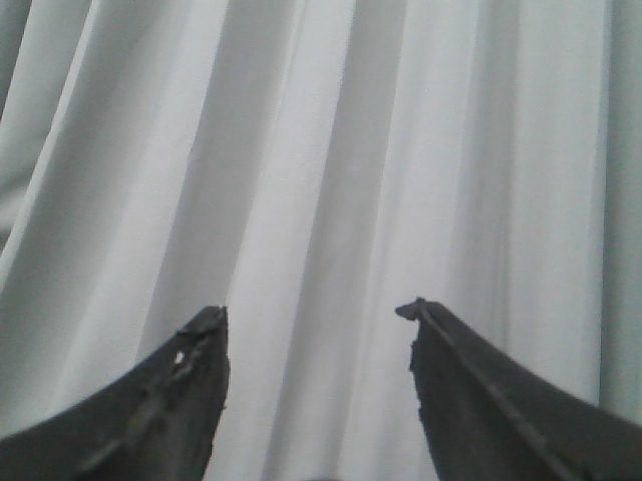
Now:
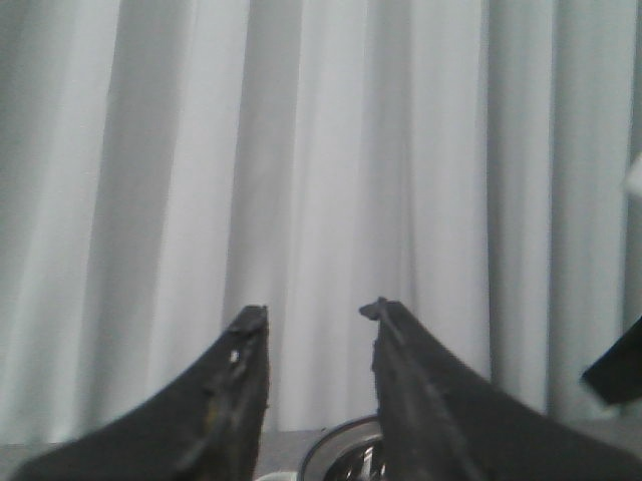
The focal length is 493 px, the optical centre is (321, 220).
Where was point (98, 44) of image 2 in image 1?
[188, 104]
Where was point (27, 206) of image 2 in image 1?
[92, 261]
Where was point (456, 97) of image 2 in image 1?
[565, 187]
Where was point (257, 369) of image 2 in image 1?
on the gripper
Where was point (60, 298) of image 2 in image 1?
[108, 363]
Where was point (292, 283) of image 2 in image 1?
[357, 377]
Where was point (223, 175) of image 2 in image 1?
[295, 248]
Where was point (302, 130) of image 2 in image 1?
[385, 208]
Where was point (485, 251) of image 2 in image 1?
[591, 369]
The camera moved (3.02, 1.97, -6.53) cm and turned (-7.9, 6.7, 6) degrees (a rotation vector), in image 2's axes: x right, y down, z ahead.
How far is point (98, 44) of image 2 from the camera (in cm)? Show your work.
Match in image 1: (188, 104)
Lens distortion: small
Corrected for the turn = (188, 104) rotated by (7.9, -6.7, -6) degrees = (100, 42)
Disparity in x = 100 − 98 = 2 px, too small to triangulate
Depth by eye ≈ 68.1 cm
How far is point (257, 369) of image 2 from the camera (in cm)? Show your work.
Match in image 1: it moves with the camera, so can't triangulate
Depth by eye ≈ 10.0 cm
